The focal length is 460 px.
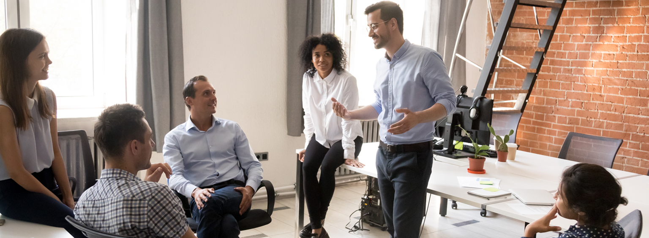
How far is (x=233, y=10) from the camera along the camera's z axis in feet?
12.3

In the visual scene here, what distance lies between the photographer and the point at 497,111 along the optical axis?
148 inches

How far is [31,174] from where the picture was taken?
1.92 meters

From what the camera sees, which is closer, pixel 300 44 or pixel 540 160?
pixel 540 160

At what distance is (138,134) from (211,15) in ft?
7.74

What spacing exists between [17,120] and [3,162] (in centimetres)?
18

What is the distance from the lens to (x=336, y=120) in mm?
3004

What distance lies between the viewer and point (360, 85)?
4.96 metres

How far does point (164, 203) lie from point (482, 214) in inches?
119

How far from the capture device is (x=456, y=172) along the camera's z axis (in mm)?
2479

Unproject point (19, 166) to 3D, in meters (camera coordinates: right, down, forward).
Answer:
(-1.23, 0.19, 1.85)

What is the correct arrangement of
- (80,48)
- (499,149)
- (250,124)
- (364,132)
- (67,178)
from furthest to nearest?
(364,132)
(250,124)
(80,48)
(499,149)
(67,178)

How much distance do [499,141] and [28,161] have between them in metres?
2.48

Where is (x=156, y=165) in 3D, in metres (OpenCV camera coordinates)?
(-0.70, 0.19, 1.91)

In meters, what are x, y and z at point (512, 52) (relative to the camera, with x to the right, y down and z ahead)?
(2.12, -0.75, 5.18)

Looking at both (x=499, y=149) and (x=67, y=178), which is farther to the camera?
(x=499, y=149)

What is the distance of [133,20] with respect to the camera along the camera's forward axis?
3.29m

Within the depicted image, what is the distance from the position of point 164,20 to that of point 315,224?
1.81 meters

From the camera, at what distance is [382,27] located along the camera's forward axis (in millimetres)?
2123

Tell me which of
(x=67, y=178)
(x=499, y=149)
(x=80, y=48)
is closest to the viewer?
(x=67, y=178)

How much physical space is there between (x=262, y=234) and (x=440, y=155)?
135 cm

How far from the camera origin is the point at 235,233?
6.98ft

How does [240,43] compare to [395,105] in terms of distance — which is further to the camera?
[240,43]
